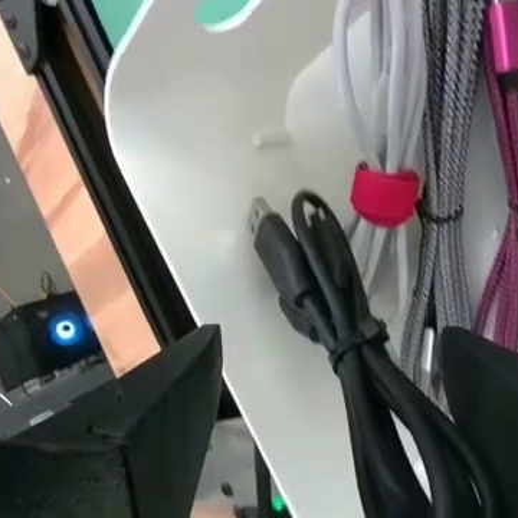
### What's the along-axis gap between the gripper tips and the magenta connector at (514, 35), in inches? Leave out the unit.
1.7

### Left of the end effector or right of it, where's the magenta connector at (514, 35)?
right

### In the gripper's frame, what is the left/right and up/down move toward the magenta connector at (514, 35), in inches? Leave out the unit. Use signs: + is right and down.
2.0, -2.8

